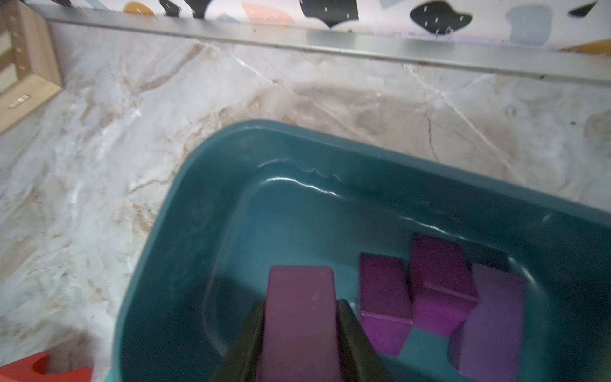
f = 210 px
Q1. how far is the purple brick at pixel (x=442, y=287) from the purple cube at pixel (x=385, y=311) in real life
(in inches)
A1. Somewhere around 1.4 in.

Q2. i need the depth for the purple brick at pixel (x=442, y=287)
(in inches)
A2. About 4.9 in.

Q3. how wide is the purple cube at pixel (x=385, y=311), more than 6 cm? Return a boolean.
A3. false

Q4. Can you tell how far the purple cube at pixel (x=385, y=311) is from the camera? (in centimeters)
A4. Estimated at 12.3 cm.

